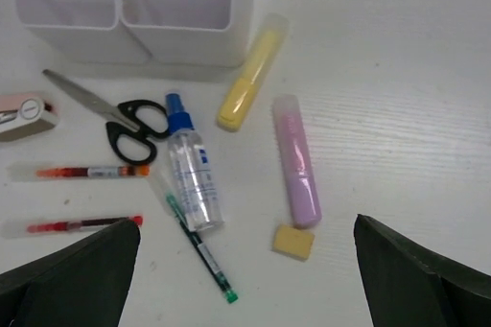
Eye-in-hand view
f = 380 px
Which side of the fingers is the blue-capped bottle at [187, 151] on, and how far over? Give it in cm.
left 5.7 cm
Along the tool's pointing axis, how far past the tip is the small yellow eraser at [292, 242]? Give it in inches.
roughly 3.4 in
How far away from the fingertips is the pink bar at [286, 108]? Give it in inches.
roughly 8.6 in
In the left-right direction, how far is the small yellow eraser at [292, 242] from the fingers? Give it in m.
right 0.034 m
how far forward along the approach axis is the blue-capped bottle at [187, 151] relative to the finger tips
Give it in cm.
roughly 15.4 cm
